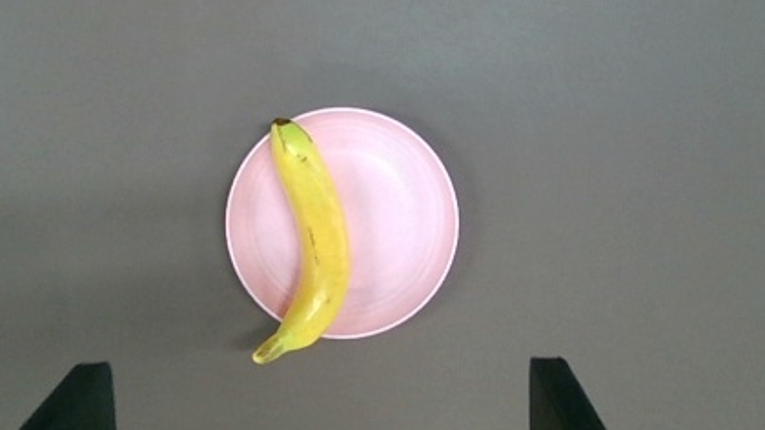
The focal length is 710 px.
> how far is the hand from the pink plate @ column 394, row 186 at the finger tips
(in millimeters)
450mm.
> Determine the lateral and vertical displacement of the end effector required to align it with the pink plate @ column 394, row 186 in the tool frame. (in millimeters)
Right by 37mm / down by 54mm.
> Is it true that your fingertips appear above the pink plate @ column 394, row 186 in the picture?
No.
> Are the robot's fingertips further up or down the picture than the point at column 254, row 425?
Up.
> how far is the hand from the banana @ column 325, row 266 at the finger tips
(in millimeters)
421mm.
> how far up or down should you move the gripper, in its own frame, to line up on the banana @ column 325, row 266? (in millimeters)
Down by 112mm.
